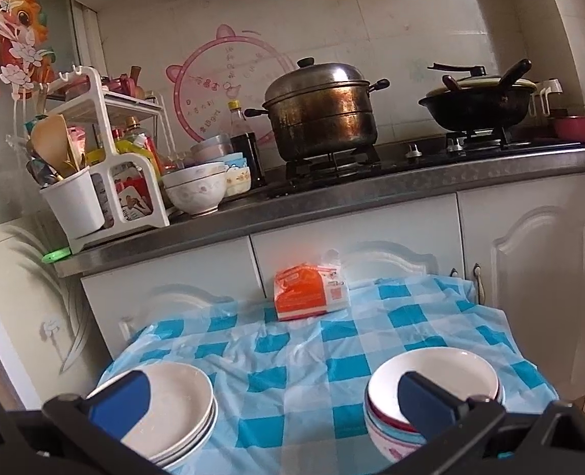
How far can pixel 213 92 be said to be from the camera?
112.3cm

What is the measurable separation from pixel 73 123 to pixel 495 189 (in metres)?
0.861

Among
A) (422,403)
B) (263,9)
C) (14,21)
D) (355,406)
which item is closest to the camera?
(422,403)

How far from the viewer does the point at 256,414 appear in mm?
401

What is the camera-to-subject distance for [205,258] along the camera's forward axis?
0.709m

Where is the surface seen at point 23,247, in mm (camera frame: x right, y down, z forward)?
(-568, 4, 665)

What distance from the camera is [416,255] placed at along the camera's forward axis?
69.5 centimetres

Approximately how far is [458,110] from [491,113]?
0.260 feet

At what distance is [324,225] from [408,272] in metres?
0.185

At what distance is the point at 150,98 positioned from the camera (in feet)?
3.282

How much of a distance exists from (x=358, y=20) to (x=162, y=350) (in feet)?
3.544

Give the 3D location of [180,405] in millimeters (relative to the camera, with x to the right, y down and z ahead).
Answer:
(-128, 191, 395)

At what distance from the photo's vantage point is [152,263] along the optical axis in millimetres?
715

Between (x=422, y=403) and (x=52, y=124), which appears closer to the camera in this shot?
(x=422, y=403)

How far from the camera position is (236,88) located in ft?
3.674

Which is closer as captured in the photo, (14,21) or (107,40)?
(14,21)

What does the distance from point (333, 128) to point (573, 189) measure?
53.9 cm

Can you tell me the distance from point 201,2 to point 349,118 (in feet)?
2.319

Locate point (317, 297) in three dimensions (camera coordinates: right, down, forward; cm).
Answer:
(4.1, 9.7, 61.7)

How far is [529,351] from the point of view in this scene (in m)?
0.734

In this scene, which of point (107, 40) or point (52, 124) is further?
point (107, 40)

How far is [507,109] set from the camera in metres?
0.738

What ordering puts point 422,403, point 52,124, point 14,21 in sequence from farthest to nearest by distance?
point 14,21
point 52,124
point 422,403
